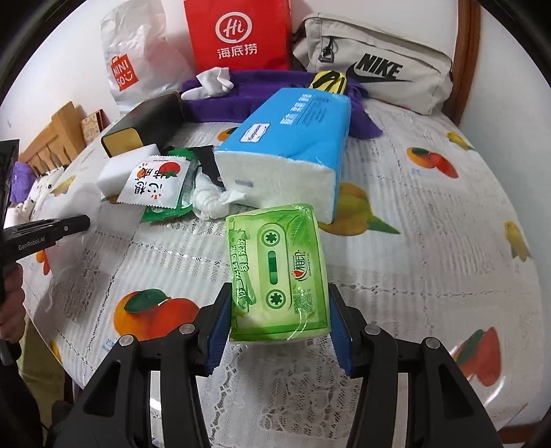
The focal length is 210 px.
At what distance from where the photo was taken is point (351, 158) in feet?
0.705

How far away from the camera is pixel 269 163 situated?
0.437 feet

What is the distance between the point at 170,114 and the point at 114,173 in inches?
5.06

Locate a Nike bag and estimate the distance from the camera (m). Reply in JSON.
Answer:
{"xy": [372, 65], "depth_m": 0.289}

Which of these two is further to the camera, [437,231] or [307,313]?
[437,231]

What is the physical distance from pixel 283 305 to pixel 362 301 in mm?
59

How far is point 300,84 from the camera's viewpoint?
1.191 ft

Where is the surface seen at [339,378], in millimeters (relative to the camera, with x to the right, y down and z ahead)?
(35, 83, 99)

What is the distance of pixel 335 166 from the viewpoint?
0.126 metres

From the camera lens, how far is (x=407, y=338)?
0.108m

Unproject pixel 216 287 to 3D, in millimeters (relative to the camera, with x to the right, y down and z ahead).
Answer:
(-44, 36, 138)

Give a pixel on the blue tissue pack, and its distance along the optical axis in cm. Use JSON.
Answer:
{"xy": [286, 145], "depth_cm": 13.3}

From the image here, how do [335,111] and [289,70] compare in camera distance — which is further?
[289,70]

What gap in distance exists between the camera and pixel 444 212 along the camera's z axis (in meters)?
0.168

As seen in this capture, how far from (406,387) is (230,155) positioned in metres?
0.194

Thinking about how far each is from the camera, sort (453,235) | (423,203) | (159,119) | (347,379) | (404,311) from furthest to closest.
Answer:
(159,119), (423,203), (453,235), (404,311), (347,379)

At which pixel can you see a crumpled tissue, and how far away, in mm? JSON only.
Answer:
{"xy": [210, 203], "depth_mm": 158}

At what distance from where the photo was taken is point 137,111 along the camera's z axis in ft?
0.709

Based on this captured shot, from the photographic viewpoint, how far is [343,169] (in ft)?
0.668

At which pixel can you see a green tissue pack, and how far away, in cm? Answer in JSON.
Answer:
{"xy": [277, 272], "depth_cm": 10.8}

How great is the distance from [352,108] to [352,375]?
27.5 cm
